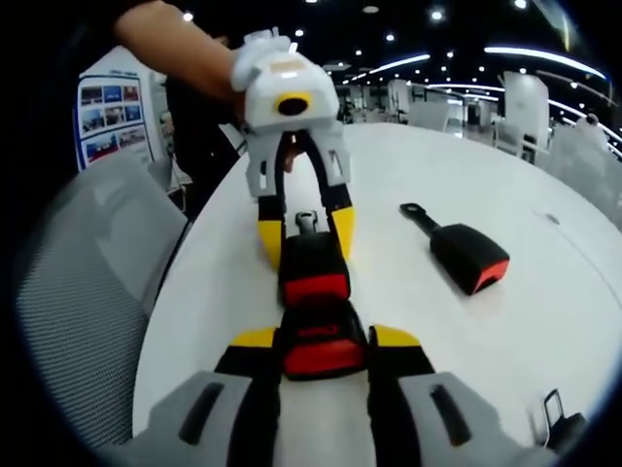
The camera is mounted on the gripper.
1. Need depth of the surface at (252, 318) from the camera. Answer in cm. No need to be exact. Write numbers in words.
fifteen centimetres
2. Estimate depth: the surface at (273, 320). Answer in cm. No need to be exact. Write numbers in words.
fifteen centimetres
3. Please report the distance between the lens and the surface at (387, 85). Answer in cm. No need to be exact. Write numbers in words.
four hundred fifty-nine centimetres
4. I'd like the distance from the camera to the surface at (265, 218). Answer in cm. No need to be exact. Write numbers in words.
eighteen centimetres
5. the camera and the surface at (366, 166) more than 21 centimetres apart?
yes
6. Which is at a greater distance from the camera, the surface at (490, 235) or the surface at (316, 397)?
the surface at (490, 235)
